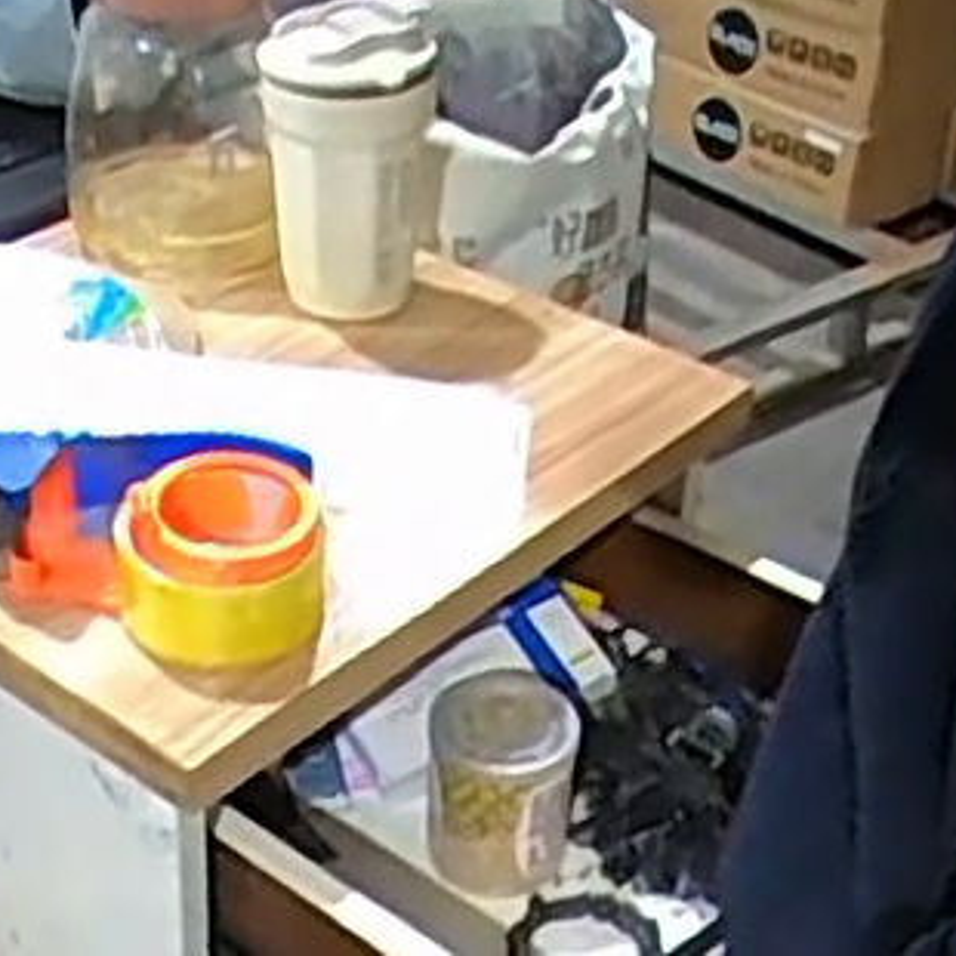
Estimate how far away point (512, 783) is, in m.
0.839
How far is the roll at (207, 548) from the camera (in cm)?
78.3
